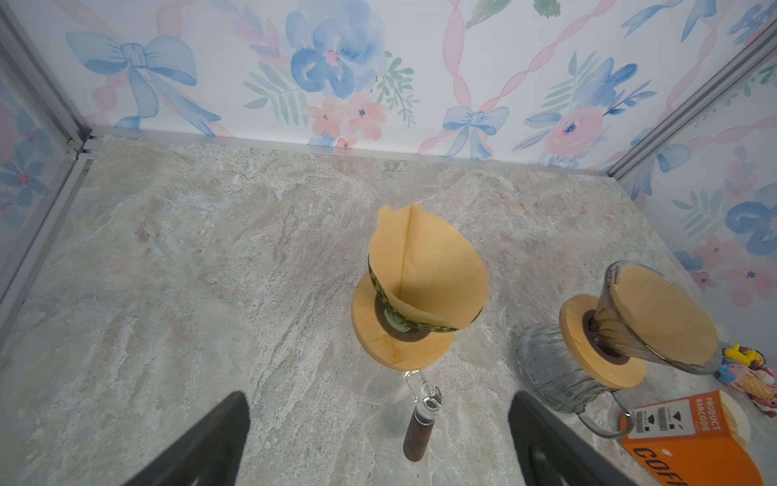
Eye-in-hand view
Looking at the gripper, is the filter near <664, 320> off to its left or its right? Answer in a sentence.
For alignment with the filter near <664, 320>, the direction of travel is right.
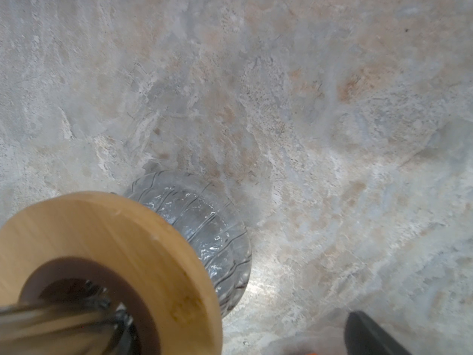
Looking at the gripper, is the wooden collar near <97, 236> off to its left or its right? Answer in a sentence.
For alignment with the wooden collar near <97, 236>, the direction of travel is left.
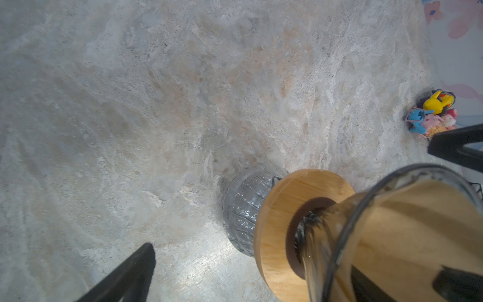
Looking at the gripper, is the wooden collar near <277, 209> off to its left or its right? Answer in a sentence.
For alignment with the wooden collar near <277, 209>, the direction of travel is right.
